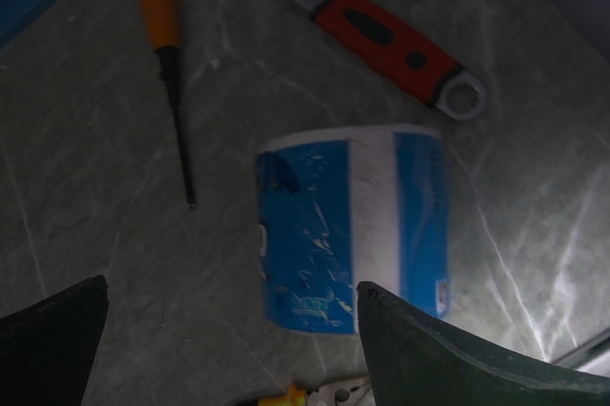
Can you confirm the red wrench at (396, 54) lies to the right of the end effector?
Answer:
yes
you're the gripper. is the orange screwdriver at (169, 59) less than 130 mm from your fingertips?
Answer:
no
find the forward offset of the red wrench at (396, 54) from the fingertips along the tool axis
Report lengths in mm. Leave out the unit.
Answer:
197
